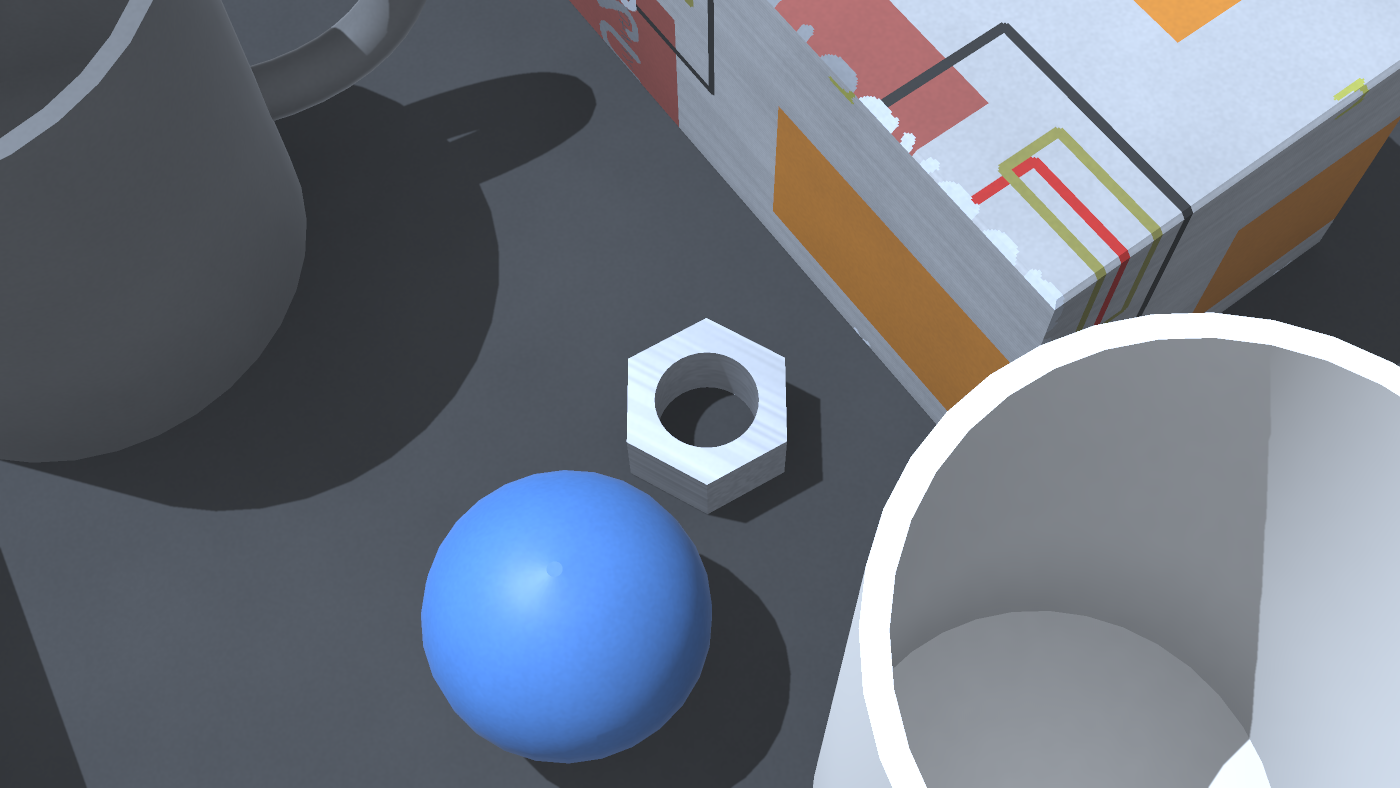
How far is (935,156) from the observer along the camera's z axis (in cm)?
22.9

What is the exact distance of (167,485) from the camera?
0.916 feet

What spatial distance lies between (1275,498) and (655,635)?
0.08m

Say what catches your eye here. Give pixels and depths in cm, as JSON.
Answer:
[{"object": "ball", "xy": [566, 616], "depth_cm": 22.6}]

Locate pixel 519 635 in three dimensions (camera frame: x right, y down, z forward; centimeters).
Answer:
(-2.4, 3.3, 22.6)

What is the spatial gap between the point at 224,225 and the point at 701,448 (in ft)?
0.27

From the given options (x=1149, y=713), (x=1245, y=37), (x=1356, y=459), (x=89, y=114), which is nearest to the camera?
(x=1356, y=459)

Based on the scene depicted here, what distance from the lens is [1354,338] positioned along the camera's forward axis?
0.29m

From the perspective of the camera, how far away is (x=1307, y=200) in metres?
0.26

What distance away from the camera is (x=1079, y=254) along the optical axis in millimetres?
223

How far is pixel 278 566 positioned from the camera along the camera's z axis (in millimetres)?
273

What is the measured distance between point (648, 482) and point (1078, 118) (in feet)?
0.31

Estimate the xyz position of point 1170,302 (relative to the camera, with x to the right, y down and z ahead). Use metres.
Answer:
(0.073, -0.014, 0.259)

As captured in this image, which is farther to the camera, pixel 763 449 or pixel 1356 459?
pixel 763 449

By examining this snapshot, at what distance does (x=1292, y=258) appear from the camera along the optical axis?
0.957 feet

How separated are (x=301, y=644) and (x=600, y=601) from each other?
0.07 meters

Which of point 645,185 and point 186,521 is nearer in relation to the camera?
point 186,521

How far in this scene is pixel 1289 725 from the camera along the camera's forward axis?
240mm
